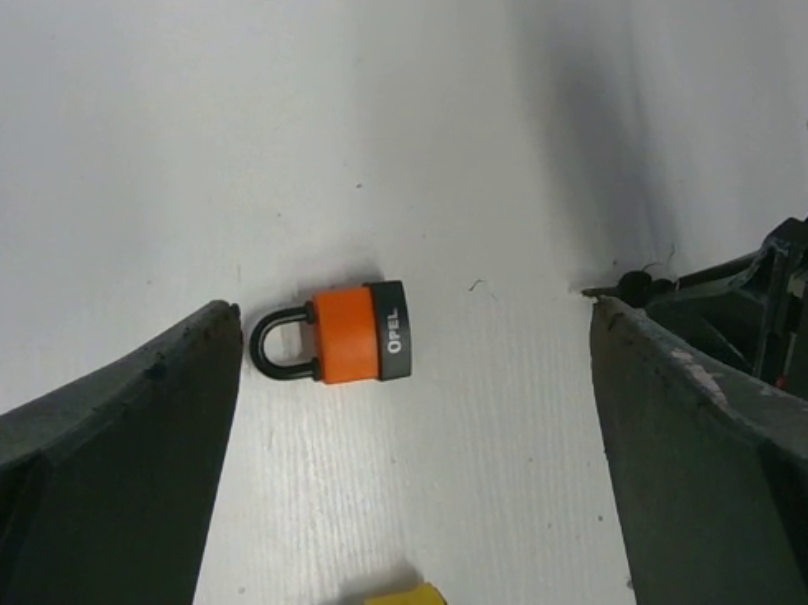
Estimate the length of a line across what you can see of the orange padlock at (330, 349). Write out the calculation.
True span ≈ 4.1 cm
Edge pixels: (325, 292), (334, 382)
Span in pixels = √((334 − 325)² + (382 − 292)²) = 90 px
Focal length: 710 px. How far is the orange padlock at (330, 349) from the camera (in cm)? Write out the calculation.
Depth = focal length × true span / span in pixels = 710 × 4.1 / 90 = 32.3 cm
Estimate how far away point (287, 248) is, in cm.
33.5
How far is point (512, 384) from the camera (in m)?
0.379
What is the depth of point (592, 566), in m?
0.392
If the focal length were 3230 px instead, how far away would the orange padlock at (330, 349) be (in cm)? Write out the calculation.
Depth = focal length × true span / span in pixels = 3230 × 4.1 / 90 = 147.1 cm
